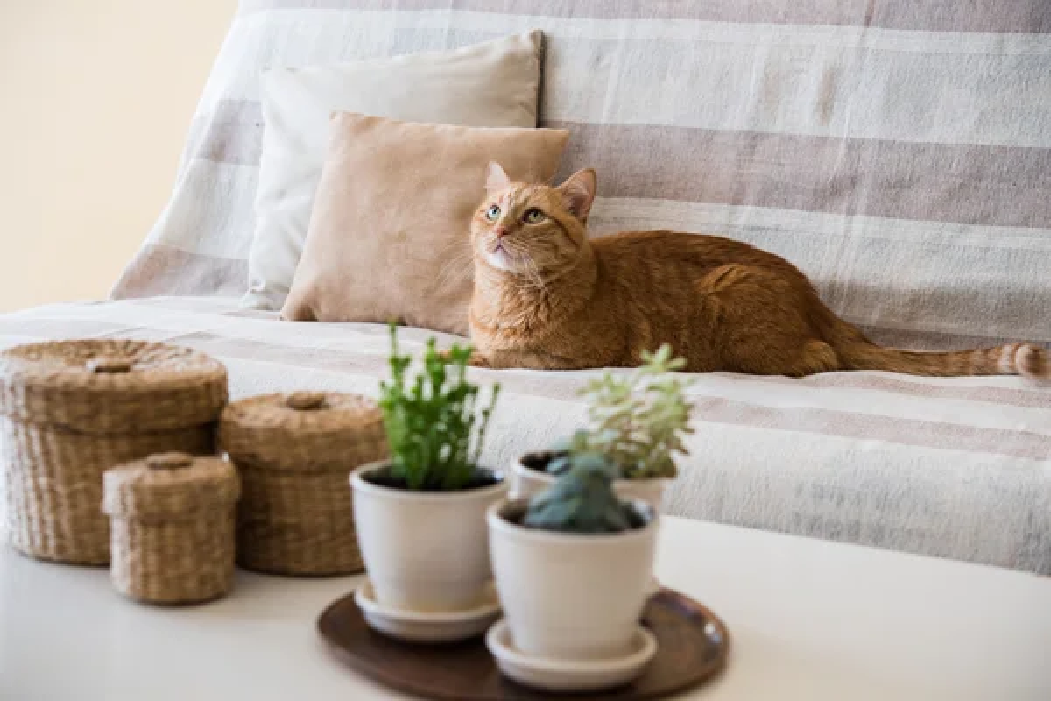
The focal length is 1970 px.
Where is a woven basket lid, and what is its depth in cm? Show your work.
Position in the image: (303, 431)
Endpoints: (219, 431), (382, 430)
Span in the image = √((382 − 219)² + (431 − 430)²) = 163 px
True span ≈ 10.8 cm
Depth = focal length × true span ÷ span in the image = 1970 × 10.8 ÷ 163 = 130.5 cm
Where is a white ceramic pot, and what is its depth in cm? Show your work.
Position in the image: (571, 584)
Endpoints: (493, 563), (643, 605)
Span in the image = √((643 − 493)² + (605 − 563)²) = 156 px
True span ≈ 8.8 cm
Depth = focal length × true span ÷ span in the image = 1970 × 8.8 ÷ 156 = 111.1 cm
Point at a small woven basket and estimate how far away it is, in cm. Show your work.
Position in the image: (300, 477)
Endpoints: (291, 573), (307, 393)
Span in the image = √((307 − 291)² + (573 − 393)²) = 181 px
True span ≈ 12.1 cm
Depth = focal length × true span ÷ span in the image = 1970 × 12.1 ÷ 181 = 131.7 cm
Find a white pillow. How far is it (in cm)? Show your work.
Position in the image: (375, 95)
Endpoints: (256, 204), (536, 32)
Span in the image = √((536 − 256)² + (204 − 32)²) = 329 px
True span ≈ 40.2 cm
Depth = focal length × true span ÷ span in the image = 1970 × 40.2 ÷ 329 = 240.7 cm
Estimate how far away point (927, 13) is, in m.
2.20
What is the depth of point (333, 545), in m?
1.32
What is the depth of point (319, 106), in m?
2.42
